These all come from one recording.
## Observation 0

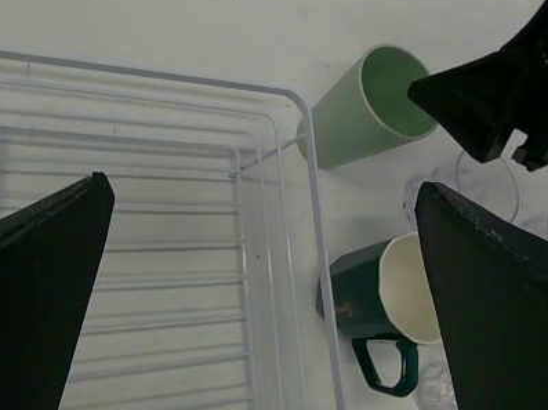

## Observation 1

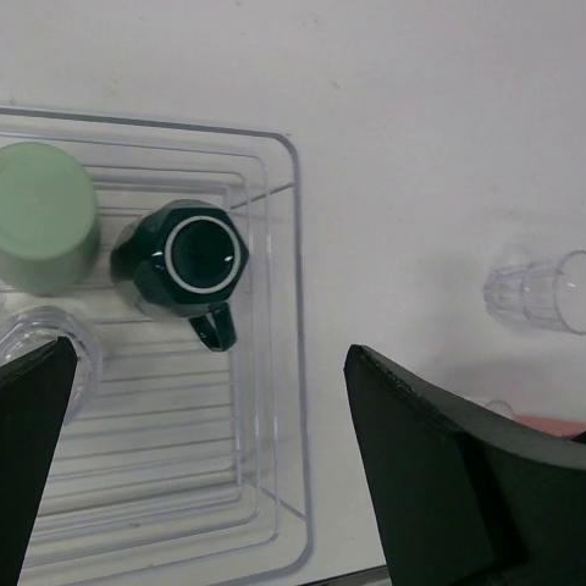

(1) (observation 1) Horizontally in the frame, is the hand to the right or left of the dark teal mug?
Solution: right
